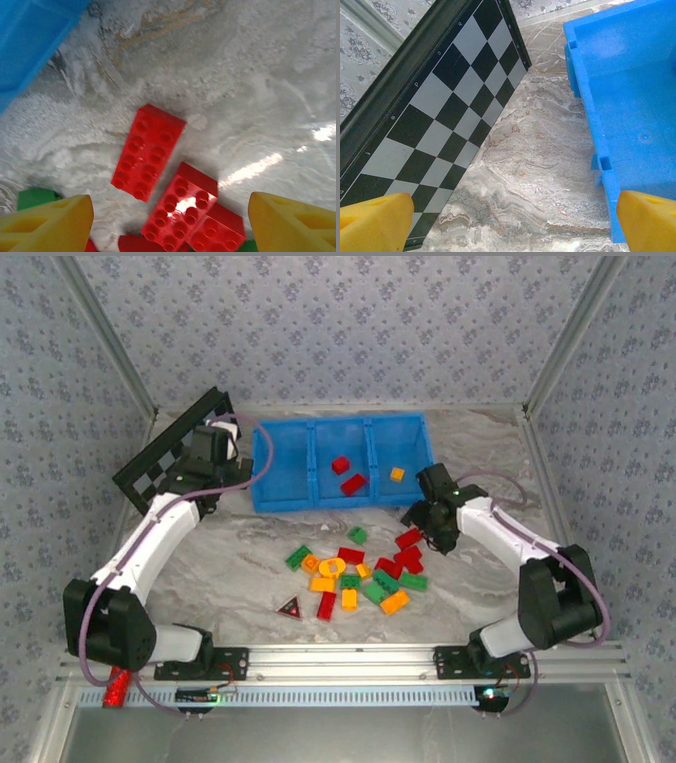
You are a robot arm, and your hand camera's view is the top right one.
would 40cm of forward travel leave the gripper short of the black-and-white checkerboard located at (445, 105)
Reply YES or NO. NO
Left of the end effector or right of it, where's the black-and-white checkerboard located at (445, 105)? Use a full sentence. Relative to my fingers, the black-and-white checkerboard located at (445, 105) is on my left.
